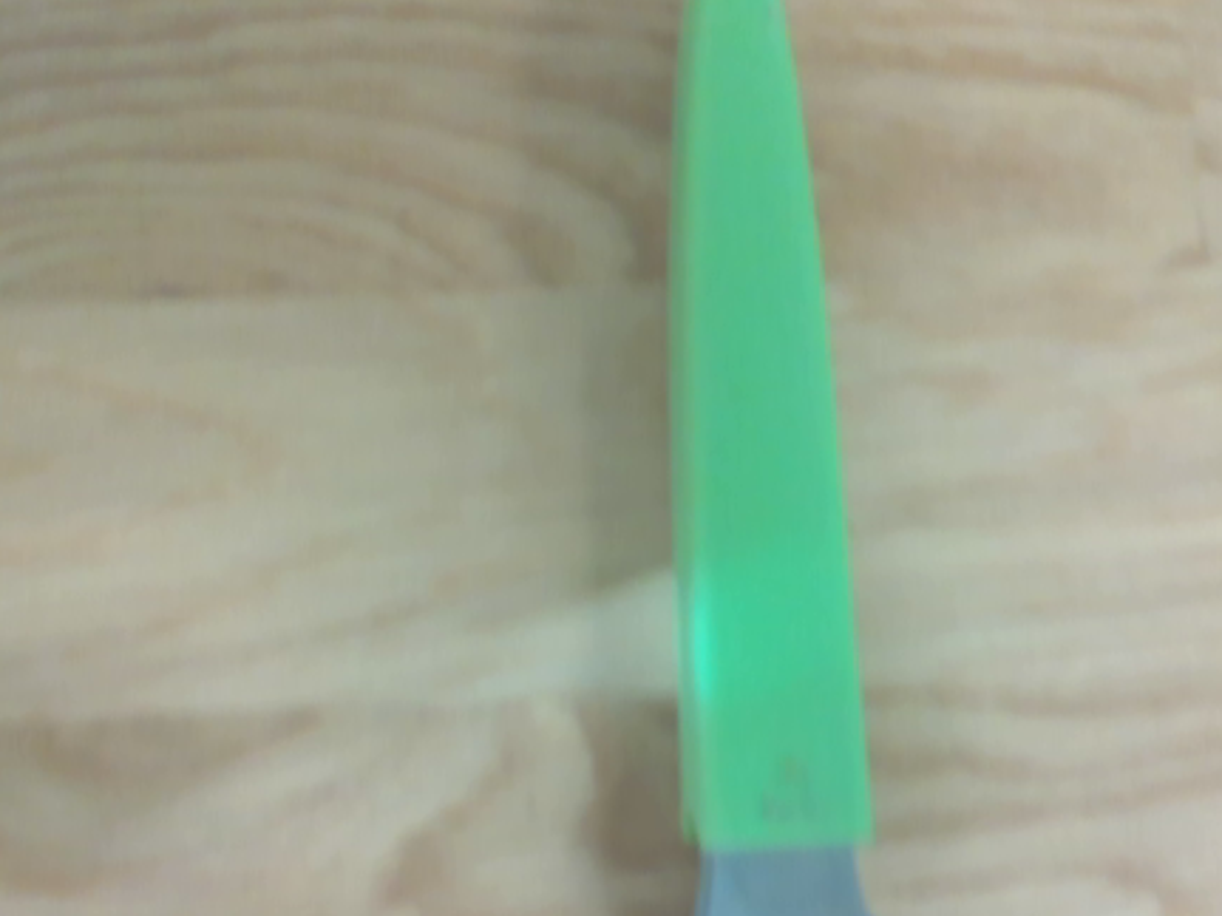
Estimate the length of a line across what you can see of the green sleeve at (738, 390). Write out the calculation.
Real size ≈ 1.8 cm
Edge pixels: (671, 394), (836, 386)
Size in the image = √((836 - 671)² + (394 - 386)²) = 165 px
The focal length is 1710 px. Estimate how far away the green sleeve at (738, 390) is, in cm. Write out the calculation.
Distance from the camera = focal length · real size / size in the image = 1710 · 1.8 / 165 = 18.7 cm
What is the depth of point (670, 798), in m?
0.210
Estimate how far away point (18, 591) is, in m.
0.210
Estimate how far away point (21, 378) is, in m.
0.212
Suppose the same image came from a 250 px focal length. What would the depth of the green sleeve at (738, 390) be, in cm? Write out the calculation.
Distance from the camera = focal length · real size / size in the image = 250 · 1.8 / 165 = 2.7 cm
